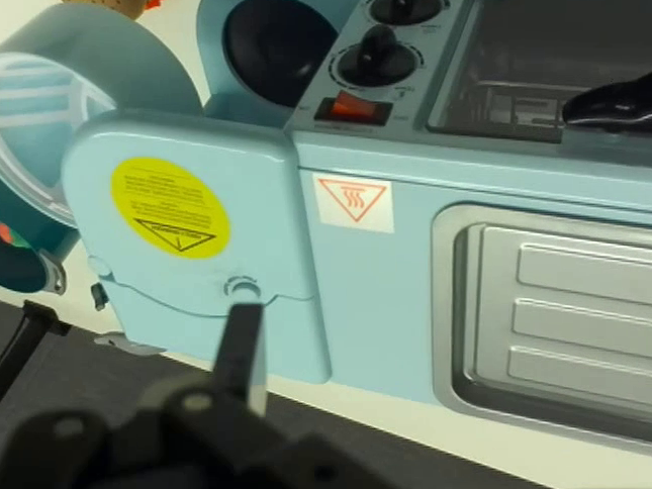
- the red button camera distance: 30.1 centimetres.
